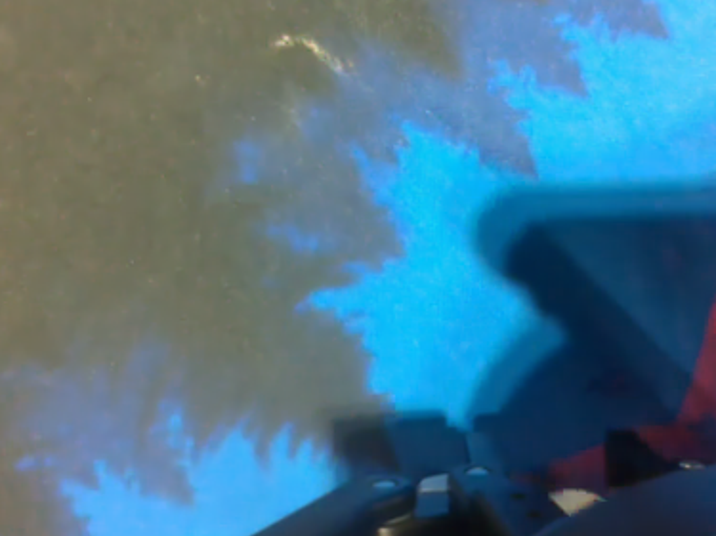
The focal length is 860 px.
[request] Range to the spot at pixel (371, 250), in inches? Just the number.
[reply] 9.1
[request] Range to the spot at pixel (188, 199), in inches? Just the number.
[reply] 9.2
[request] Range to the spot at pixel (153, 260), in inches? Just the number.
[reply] 9.3
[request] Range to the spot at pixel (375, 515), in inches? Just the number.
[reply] 5.1
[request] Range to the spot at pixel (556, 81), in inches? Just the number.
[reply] 8.8
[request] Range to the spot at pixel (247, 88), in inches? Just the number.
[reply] 9.0
